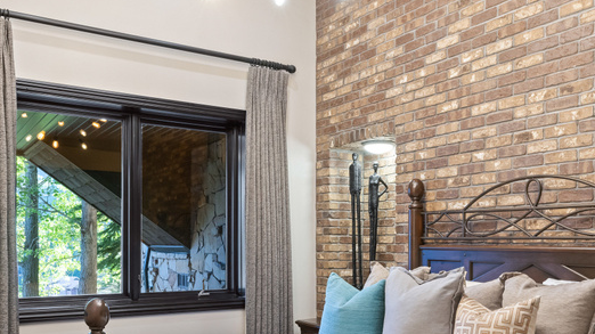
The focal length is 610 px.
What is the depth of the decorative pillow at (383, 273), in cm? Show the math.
Endpoints: (366, 281), (433, 273)
Physical size ≈ 34.9 cm
Apparent size = √((433 - 366)² + (281 - 273)²) = 67 px
Depth = focal length × physical size / apparent size = 610 × 34.9 / 67 = 317.7 cm
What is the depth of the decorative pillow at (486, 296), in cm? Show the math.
Endpoints: (464, 290), (503, 290)
Physical size ≈ 17.3 cm
Apparent size = 503 - 464 = 39 px
Depth = focal length × physical size / apparent size = 610 × 17.3 / 39 = 270.6 cm
